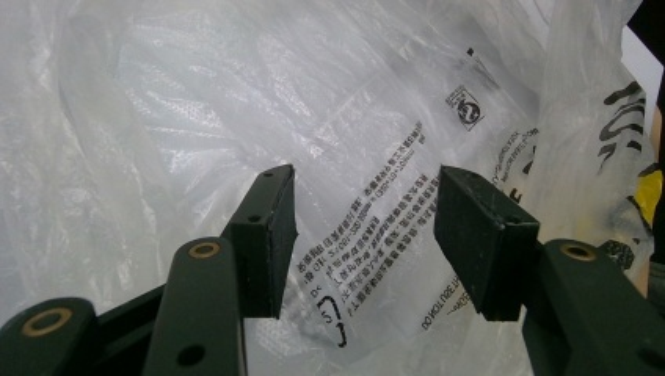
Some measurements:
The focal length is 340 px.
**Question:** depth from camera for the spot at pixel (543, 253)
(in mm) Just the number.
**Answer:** 72

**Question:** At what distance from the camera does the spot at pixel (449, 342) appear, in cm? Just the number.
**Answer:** 13.3

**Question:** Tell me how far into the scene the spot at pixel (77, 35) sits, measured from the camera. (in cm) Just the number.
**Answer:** 11.3

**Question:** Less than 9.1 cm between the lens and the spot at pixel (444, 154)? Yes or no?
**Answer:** No

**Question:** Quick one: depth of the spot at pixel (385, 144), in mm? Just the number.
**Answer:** 156

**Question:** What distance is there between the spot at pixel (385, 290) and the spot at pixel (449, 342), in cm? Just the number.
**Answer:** 3.4

